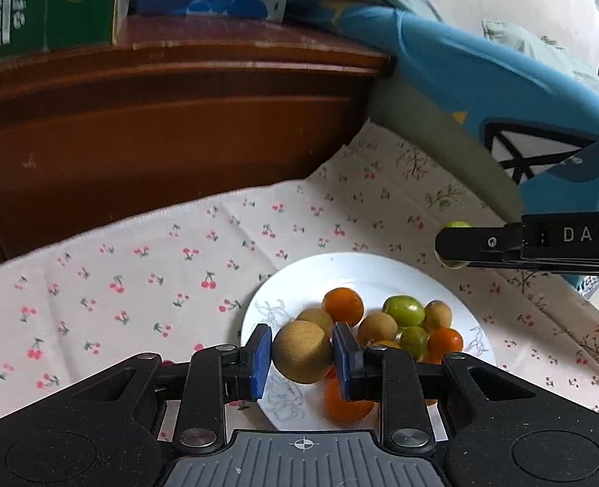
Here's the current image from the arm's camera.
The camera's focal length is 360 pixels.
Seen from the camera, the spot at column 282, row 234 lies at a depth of 36.0 centimetres.
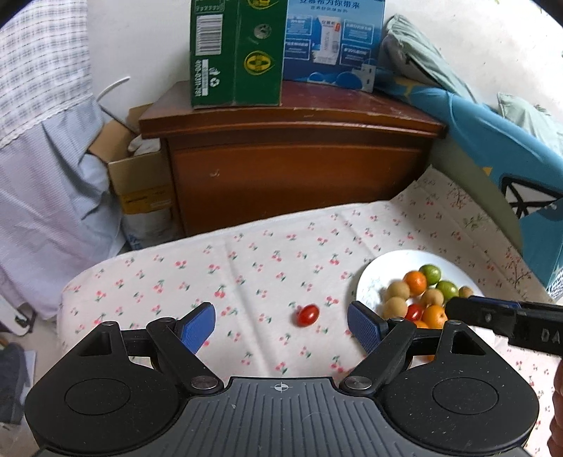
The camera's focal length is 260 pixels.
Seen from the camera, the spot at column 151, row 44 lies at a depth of 49.2 centimetres.
